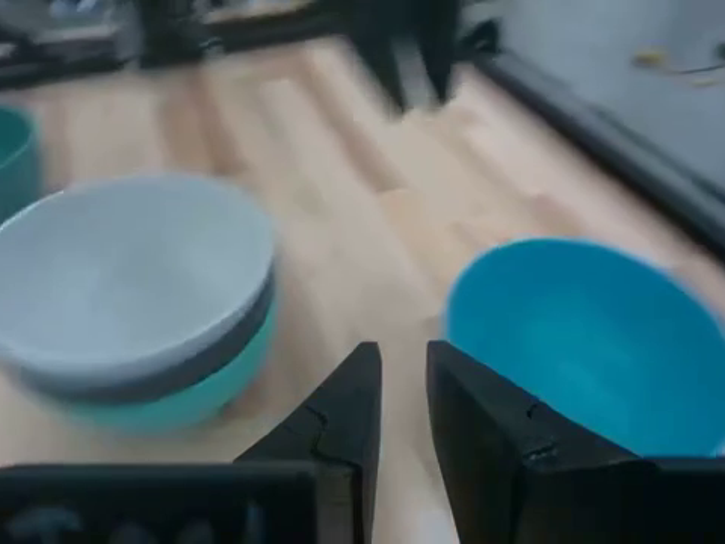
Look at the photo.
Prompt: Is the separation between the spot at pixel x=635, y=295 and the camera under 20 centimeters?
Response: no

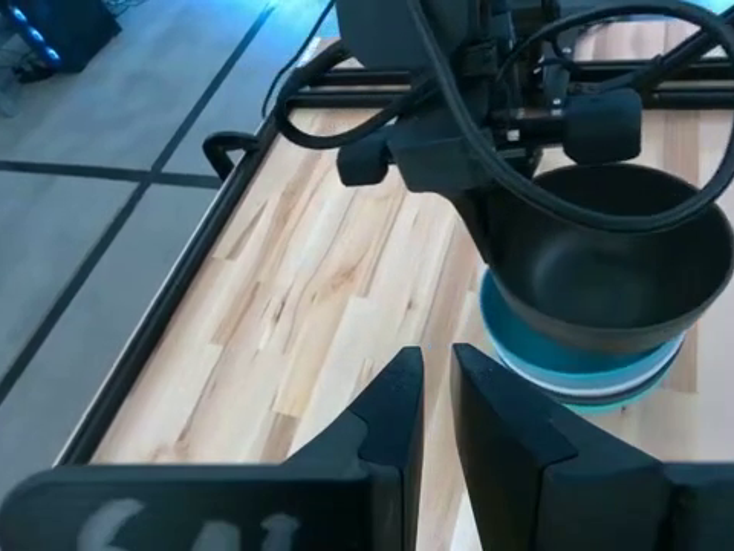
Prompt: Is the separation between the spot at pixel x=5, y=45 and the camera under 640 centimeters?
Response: yes

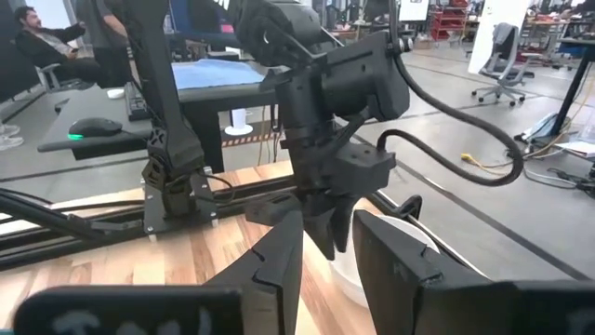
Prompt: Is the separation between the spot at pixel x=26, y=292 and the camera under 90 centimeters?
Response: yes

